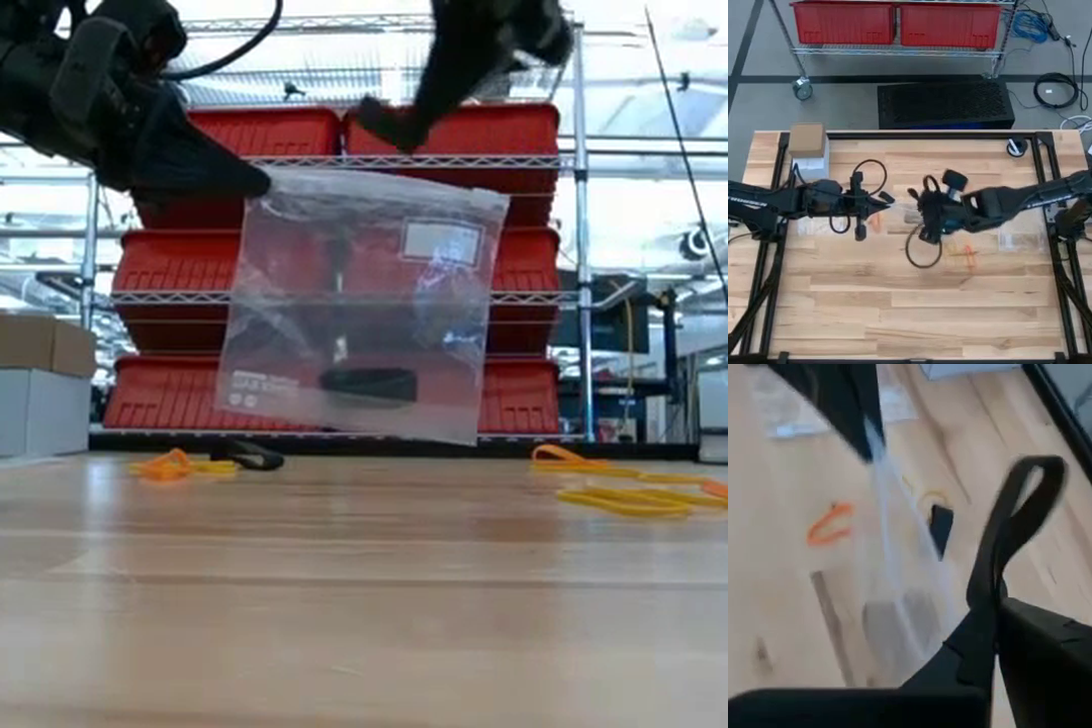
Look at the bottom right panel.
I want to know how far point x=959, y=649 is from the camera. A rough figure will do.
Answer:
7cm.
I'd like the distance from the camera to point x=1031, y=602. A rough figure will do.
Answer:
36cm.
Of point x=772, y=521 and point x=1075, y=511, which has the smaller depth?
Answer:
Point x=772, y=521.
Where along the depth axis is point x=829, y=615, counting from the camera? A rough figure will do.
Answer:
31cm.
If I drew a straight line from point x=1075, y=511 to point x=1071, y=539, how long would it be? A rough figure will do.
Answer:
4cm.
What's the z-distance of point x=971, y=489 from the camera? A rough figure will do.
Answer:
40cm.
